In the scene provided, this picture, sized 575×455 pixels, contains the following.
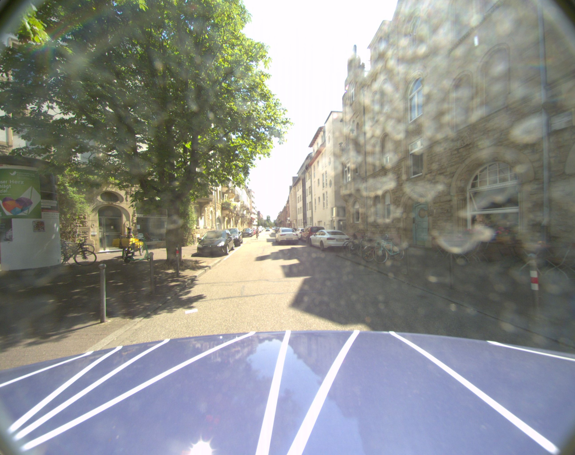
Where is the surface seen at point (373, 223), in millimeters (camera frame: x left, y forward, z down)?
(-6563, 15685, -465)

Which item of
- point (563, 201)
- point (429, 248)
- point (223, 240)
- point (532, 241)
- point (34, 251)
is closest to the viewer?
point (563, 201)

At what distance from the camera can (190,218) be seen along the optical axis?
17613 millimetres

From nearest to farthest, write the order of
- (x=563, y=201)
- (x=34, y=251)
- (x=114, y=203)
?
(x=563, y=201)
(x=34, y=251)
(x=114, y=203)

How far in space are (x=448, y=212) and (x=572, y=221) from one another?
12.3ft

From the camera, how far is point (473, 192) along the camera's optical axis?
834 centimetres

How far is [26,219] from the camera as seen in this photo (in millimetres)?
6890

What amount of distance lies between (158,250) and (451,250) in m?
18.2

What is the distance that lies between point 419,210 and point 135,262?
1483 centimetres

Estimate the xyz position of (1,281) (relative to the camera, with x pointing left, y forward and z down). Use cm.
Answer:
(946, 665, 170)

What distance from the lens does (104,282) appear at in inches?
247

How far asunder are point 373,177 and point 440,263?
920 cm

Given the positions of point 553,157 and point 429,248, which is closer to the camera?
point 553,157

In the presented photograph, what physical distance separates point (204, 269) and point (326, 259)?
5766mm

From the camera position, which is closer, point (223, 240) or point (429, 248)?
point (429, 248)

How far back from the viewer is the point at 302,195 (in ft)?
149

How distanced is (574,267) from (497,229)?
2755 millimetres

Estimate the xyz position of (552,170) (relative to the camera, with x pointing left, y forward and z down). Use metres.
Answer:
(-7.60, 5.81, -1.71)

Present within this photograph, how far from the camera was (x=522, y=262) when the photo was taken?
655 centimetres

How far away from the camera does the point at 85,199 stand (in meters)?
12.2

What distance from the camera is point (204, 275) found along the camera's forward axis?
24.6ft

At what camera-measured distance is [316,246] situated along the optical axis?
47.4 feet

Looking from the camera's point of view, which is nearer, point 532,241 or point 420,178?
point 532,241
